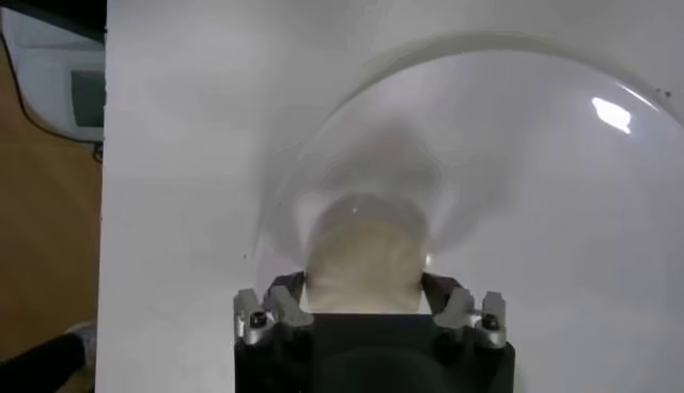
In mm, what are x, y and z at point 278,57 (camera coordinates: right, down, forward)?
(-49, -102, 252)

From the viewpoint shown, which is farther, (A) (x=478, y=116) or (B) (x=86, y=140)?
(B) (x=86, y=140)

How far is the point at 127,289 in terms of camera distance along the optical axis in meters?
0.263

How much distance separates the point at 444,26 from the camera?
0.245m

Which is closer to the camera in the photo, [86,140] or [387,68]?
[387,68]

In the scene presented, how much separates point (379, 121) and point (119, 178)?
19.8 centimetres

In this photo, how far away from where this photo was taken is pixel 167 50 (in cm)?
25.6

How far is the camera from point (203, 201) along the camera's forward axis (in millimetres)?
258

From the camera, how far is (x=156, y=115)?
25.8cm

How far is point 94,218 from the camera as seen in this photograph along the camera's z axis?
106.4 cm

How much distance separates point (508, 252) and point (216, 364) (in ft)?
0.754

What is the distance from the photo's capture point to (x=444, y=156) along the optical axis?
24.2 centimetres

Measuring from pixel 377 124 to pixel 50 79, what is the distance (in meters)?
0.912

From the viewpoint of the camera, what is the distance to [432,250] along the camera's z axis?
0.249 metres

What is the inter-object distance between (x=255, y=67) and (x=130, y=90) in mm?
96

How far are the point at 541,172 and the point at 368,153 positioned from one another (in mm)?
121

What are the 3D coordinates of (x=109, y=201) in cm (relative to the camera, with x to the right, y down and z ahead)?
(-17.8, 0.2, 26.2)

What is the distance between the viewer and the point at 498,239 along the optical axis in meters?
0.247

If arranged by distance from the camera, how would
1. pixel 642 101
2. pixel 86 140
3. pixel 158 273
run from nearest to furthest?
pixel 642 101
pixel 158 273
pixel 86 140

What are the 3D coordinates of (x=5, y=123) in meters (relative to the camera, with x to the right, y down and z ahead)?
(-1.041, -0.228, 1.065)

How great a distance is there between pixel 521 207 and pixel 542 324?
8.5 centimetres

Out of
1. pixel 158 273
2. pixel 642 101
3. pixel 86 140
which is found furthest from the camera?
pixel 86 140
